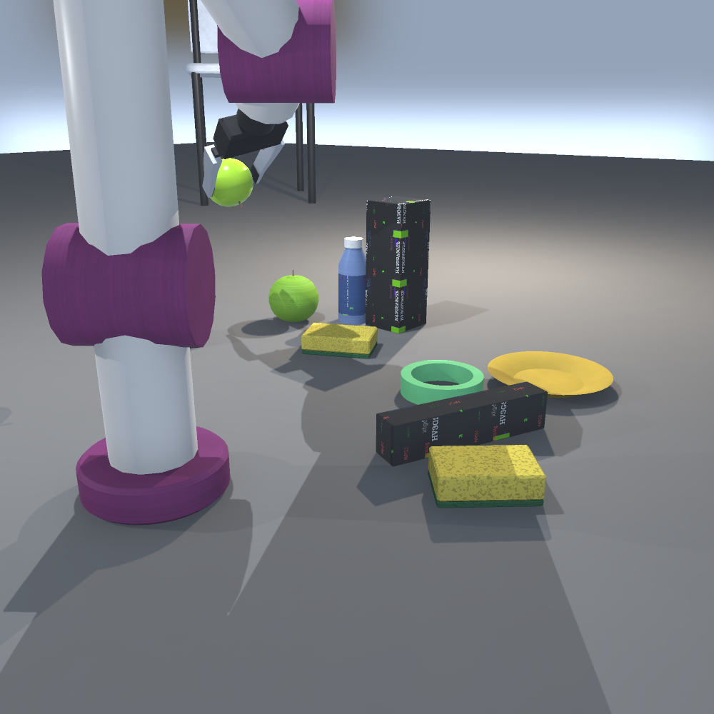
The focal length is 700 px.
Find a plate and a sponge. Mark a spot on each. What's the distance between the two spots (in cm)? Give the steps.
Plate: pixel (551, 373), depth ~ 92.1 cm
Sponge: pixel (340, 340), depth ~ 98.0 cm
Difference across the image ~ 28.2 cm
Depth difference = 98.0 - 92.1 = 5.9 cm
Straight-line distance = sqrt(difference across the image**2 + depth difference**2) = sqrt(28.2**2 + 5.9**2) = 28.8 cm
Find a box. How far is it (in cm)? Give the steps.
Position in the image: (397, 263)
Edge pixels: (397, 333), (398, 196)
Size in pixels = sqrt((398 - 397)**2 + (333 - 196)**2) = 137 px
Physical size ~ 20.7 cm
Depth = focal length * physical size / size in pixels = 700 * 20.7 / 137 = 105.8 cm
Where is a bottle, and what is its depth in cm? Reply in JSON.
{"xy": [352, 283], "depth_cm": 111.0}
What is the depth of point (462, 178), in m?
3.41
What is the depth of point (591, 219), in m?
2.19
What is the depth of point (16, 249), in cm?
170.7
